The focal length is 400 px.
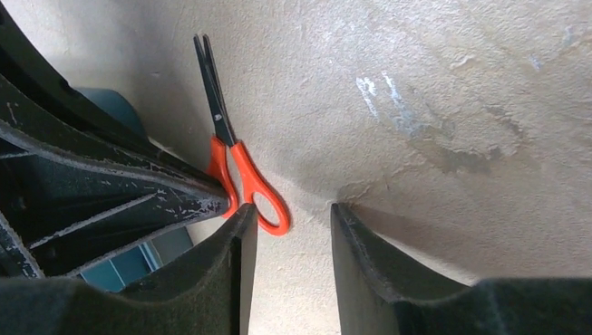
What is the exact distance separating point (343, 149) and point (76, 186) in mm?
99

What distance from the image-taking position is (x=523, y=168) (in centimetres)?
10.2

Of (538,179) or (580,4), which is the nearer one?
(580,4)

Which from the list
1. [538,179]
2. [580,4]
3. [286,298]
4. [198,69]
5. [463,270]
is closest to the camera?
[580,4]

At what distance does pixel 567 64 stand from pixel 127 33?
164mm

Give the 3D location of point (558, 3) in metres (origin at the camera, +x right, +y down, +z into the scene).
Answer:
(0.055, -0.034, 0.081)

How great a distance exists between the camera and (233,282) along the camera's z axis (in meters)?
0.090

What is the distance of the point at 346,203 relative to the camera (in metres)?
0.147

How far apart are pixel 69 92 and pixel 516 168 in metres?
0.151

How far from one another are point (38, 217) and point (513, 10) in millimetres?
165

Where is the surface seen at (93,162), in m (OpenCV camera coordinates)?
(-0.070, -0.002, 0.135)

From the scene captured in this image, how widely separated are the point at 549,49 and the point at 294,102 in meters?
0.077

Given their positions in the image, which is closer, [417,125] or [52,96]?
[417,125]

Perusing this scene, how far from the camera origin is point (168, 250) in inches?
8.93

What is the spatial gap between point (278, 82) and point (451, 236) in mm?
77

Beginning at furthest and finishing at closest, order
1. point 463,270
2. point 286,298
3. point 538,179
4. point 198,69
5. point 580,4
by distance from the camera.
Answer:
point 286,298
point 198,69
point 463,270
point 538,179
point 580,4

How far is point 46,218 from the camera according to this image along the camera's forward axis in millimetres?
146

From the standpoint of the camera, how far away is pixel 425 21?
0.098 metres

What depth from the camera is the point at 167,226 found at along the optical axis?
6.94 inches

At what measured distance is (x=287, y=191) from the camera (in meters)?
0.164

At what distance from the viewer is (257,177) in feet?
0.557

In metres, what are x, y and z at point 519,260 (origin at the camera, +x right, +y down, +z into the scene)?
(0.067, 0.028, 0.117)

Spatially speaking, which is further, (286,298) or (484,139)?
(286,298)
